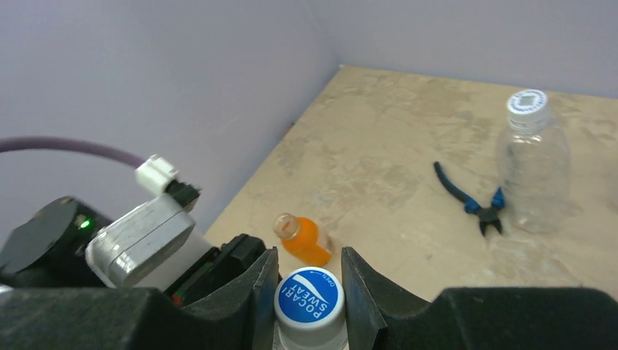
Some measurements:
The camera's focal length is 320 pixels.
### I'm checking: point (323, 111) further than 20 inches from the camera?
yes

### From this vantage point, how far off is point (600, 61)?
roughly 42.2 centimeters

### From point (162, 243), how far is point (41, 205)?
roughly 59.7 centimeters

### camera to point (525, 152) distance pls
roughly 29.7 centimeters

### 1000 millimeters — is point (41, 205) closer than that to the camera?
yes

